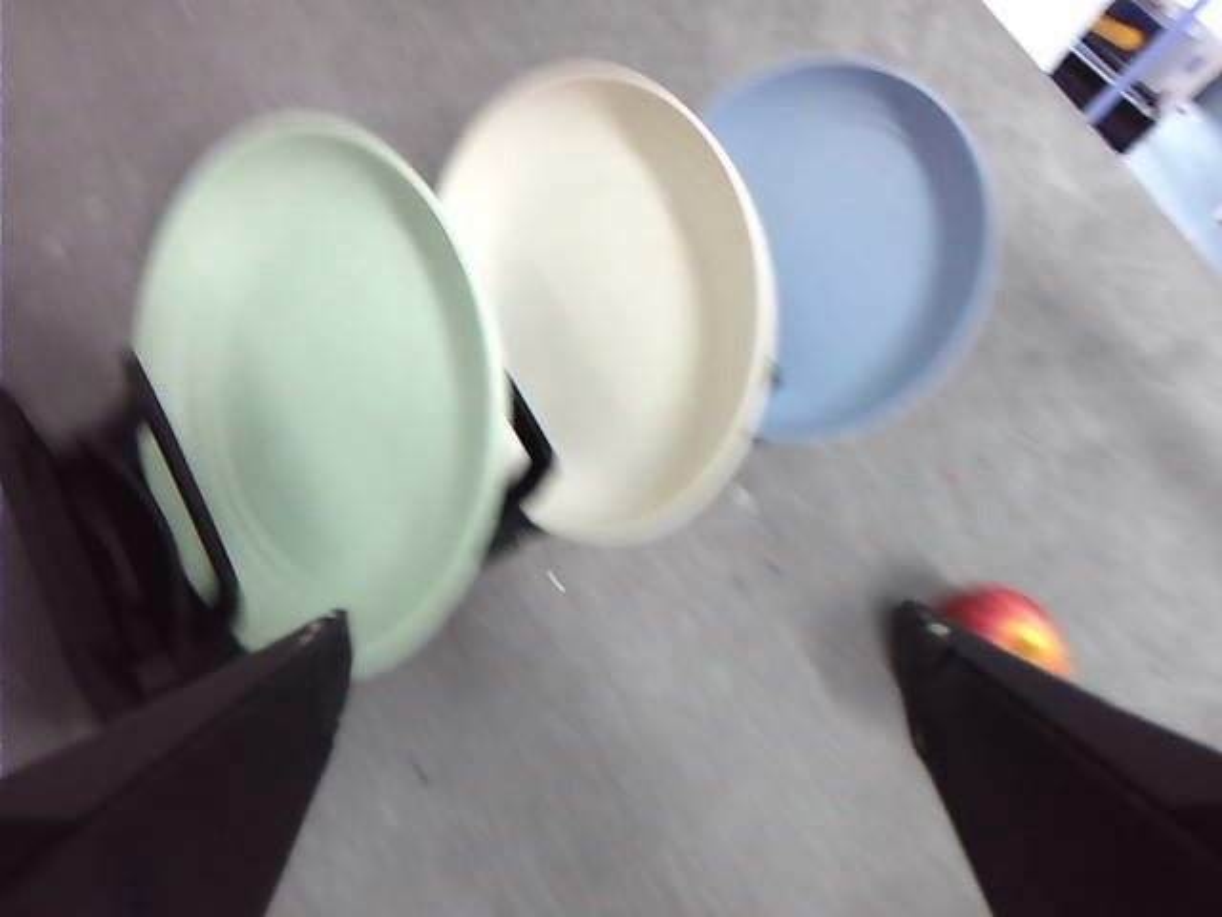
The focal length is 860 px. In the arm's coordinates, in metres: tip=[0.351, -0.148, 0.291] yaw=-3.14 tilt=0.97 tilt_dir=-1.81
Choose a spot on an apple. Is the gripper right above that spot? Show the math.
Apple: at (995, 612)
Spot straight below the gripper: (402, 873)
Error right in the picture ≈ 0.274 m
Error up in the picture ≈ 0.123 m
Picture right, in the arm's axes = (cos(yaw), sin(yaw)) = (cos(-3.14), sin(-3.14)) = (-1.000, -0.002)
Picture up, in the arm's axes = (-sin(yaw), cos(yaw)) = (0.002, -1.000)
Move = error right × picture right + error up × picture up = 0.274 × (-1.000, -0.002) + 0.123 × (0.002, -1.000) = (-0.274, -0.124) m
Target = tip + move = (0.351, -0.148) + (-0.274, -0.124) = (0.077, -0.272) m
Distance to move = √((-0.274)² + (-0.124)²) = 0.301 m
Lined up (within 0.02 m)? 0.301 ≥ 0.02, so no
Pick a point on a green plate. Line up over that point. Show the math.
Green plate: at (316, 344)
Spot straight below the gripper: (402, 873)
Error right in the picture ≈ -0.071 m
Error up in the picture ≈ 0.182 m
Picture right, in the arm's axes = (cos(yaw), sin(yaw)) = (cos(-3.14), sin(-3.14)) = (-1.000, -0.002)
Picture up, in the arm's axes = (-sin(yaw), cos(yaw)) = (0.002, -1.000)
Move = error right × picture right + error up × picture up = -0.071 × (-1.000, -0.002) + 0.182 × (0.002, -1.000) = (0.071, -0.182) m
Target = tip + move = (0.351, -0.148) + (0.071, -0.182) = (0.422, -0.330) m
Distance to move = √(0.071² + (-0.182)²) = 0.195 m
Already lined up (within 0.02 m)? 0.195 ≥ 0.02, so no
